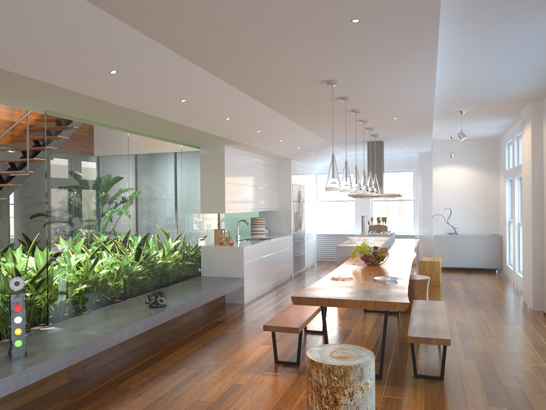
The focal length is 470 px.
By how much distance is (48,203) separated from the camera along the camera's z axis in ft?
13.7

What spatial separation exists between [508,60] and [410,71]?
105 cm

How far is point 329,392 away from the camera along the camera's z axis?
3.02 meters

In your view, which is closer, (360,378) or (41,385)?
(360,378)

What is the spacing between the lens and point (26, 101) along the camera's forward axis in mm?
3807

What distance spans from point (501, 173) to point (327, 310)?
5449 mm

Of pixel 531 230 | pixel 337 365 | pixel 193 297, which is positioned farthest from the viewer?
pixel 531 230

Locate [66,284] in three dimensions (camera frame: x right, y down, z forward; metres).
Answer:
(-1.91, 0.74, 4.37)

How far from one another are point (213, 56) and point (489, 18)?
1976 millimetres

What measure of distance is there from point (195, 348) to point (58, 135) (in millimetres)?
2395

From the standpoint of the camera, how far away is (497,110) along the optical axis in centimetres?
667

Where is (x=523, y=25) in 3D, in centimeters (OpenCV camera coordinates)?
(182, -131, 344)

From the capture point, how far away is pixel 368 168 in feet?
28.1

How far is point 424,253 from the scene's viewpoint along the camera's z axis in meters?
10.7

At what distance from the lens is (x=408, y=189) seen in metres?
11.0

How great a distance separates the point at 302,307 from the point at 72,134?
2772 mm

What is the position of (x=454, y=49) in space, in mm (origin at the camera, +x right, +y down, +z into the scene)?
(1530, -1306, 3986)

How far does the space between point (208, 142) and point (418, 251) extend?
6279mm

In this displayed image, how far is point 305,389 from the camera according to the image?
3.63m

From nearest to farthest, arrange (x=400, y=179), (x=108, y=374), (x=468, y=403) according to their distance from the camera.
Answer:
(x=468, y=403), (x=108, y=374), (x=400, y=179)

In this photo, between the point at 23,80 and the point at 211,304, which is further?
the point at 211,304

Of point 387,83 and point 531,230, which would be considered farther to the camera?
point 531,230

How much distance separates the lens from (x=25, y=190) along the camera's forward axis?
22.8 feet
